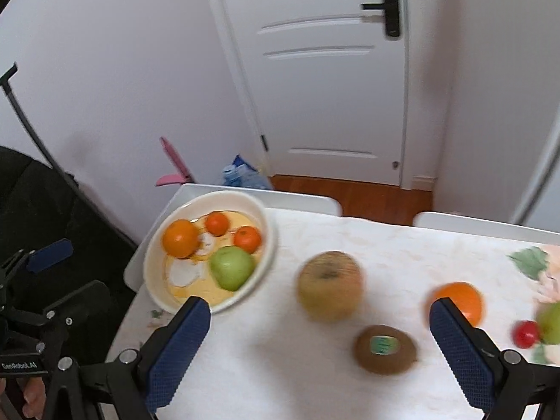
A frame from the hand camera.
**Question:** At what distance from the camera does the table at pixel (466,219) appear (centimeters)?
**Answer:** Its depth is about 28.6 centimeters.

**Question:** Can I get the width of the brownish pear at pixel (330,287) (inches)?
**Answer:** It measures about 2.6 inches.

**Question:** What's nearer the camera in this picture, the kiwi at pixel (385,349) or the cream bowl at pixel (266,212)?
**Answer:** The kiwi is nearer the lens.

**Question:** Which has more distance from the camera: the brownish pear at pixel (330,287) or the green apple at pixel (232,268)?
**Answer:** the green apple

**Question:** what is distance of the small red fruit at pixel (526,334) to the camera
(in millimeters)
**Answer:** I'd estimate 195 millimeters.

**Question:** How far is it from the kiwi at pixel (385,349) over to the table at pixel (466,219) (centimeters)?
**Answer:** Just about 18.7 centimeters.

